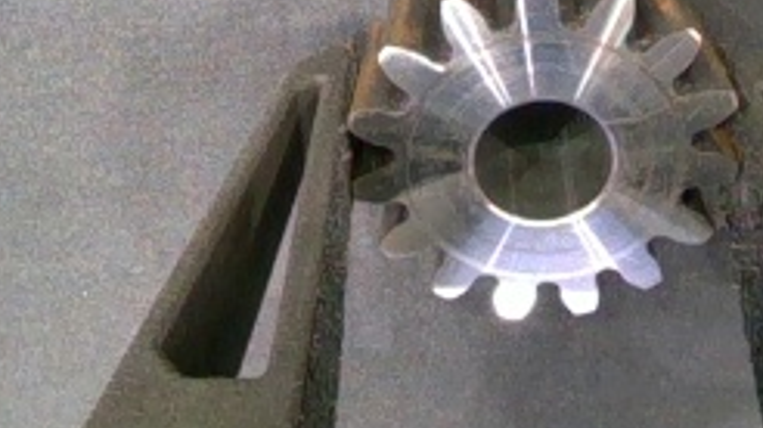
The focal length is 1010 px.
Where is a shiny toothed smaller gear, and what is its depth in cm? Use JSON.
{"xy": [541, 175], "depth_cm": 11.5}
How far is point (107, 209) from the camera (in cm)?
14.4
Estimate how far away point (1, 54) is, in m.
0.134
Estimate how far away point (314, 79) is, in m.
0.119
